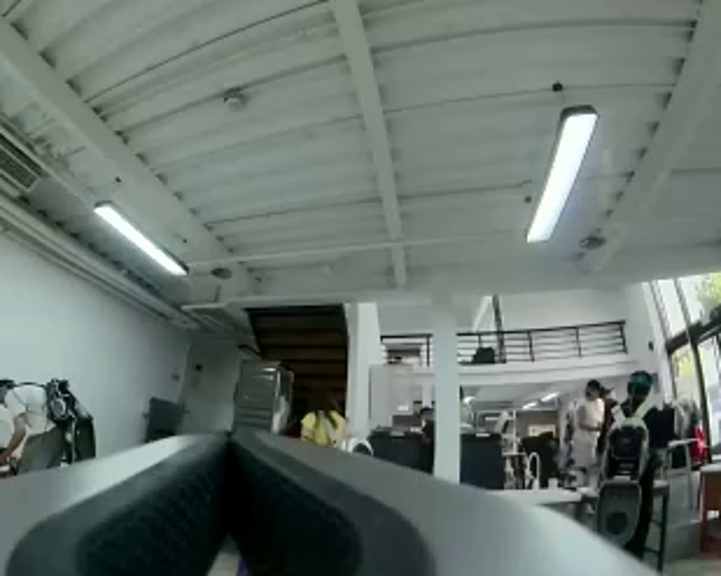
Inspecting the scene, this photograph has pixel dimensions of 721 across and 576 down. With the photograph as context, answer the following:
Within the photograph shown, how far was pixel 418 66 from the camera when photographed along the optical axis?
172.8cm

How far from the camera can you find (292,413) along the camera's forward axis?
15.474 feet

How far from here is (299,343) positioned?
473.7cm

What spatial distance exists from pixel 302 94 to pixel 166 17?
84.1 cm

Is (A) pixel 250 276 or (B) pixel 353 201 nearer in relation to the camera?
(B) pixel 353 201

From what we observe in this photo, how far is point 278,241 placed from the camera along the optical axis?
3.29 meters

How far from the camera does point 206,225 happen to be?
2.94 meters

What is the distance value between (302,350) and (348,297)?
1354 mm

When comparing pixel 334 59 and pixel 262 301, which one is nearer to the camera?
pixel 334 59

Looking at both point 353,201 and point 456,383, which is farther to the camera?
point 456,383

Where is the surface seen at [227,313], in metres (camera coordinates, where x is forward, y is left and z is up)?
(4.606, 1.797, -0.378)

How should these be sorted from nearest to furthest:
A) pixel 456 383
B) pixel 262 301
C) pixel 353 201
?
pixel 353 201 < pixel 456 383 < pixel 262 301

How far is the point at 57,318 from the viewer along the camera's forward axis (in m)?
2.70

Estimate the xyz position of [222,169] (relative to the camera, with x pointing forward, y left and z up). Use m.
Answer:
(2.305, 0.952, 0.869)

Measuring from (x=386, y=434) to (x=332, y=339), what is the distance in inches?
59.52

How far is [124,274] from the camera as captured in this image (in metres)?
3.53

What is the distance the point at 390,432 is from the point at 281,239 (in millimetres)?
2232

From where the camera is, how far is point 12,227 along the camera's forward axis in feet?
6.78

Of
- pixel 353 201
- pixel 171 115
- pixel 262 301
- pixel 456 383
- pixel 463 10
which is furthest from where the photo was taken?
pixel 262 301

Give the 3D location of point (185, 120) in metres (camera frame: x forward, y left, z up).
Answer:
(1.847, 1.030, 1.066)

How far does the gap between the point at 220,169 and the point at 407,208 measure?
1.50m

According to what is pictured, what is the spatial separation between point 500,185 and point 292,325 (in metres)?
3.06

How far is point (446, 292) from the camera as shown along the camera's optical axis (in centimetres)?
378.4
